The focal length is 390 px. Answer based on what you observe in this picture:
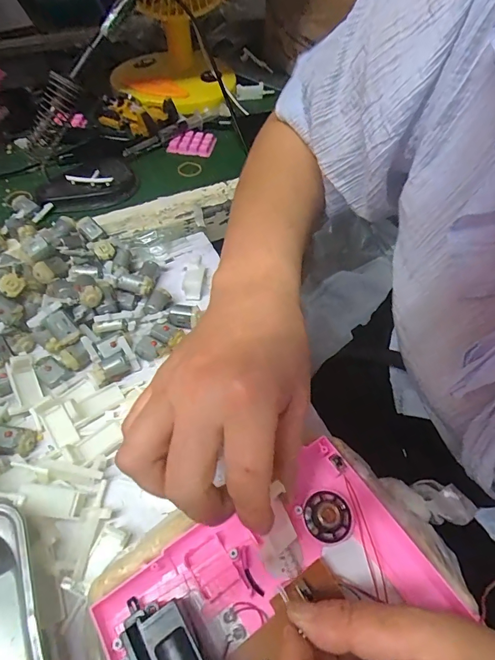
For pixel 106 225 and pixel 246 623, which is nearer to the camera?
pixel 246 623

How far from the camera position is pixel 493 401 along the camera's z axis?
216 mm

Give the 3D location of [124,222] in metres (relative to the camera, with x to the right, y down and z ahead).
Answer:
(-0.133, -0.116, 0.417)

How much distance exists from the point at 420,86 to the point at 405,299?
123 millimetres

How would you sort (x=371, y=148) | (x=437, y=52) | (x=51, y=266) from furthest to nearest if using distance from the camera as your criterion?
(x=51, y=266), (x=371, y=148), (x=437, y=52)

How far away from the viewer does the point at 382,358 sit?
38.2 cm

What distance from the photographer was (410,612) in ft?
0.549

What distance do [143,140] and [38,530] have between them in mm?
464

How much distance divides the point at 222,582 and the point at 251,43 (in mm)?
793

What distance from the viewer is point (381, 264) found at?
2.611ft

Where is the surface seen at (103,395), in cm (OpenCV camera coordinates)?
(-11.5, 5.2, 30.9)

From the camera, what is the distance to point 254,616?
21.0 cm

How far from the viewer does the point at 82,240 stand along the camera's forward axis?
1.248ft

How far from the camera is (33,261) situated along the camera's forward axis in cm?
34.1

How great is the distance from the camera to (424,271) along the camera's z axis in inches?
9.50

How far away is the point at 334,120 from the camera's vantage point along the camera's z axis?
0.919ft

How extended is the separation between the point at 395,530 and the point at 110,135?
1.825ft

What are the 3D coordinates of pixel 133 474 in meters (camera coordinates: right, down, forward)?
(-0.052, 0.066, 0.177)

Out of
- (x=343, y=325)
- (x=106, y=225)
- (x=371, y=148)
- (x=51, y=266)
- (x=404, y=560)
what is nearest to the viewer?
(x=404, y=560)

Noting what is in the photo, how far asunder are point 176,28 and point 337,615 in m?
0.688

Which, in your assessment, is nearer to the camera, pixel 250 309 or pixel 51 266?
pixel 250 309

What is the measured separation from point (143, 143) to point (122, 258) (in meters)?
0.221

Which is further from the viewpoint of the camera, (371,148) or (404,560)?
(371,148)
